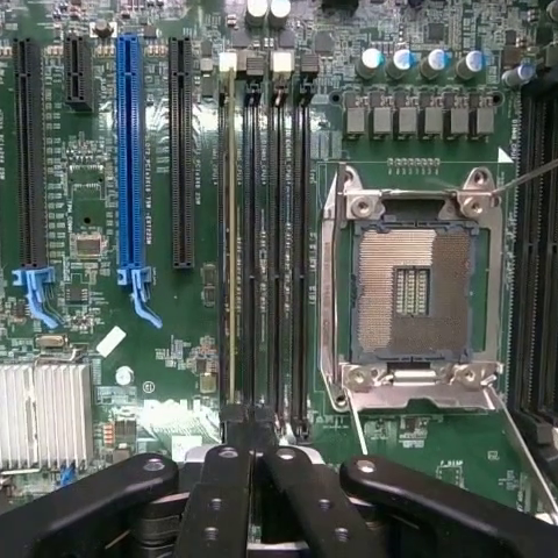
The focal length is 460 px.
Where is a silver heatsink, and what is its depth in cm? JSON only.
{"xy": [34, 407], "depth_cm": 18.8}
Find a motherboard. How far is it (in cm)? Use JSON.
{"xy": [140, 215], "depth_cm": 18.4}
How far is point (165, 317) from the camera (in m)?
0.194
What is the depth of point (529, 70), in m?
0.179
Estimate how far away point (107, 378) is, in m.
0.196
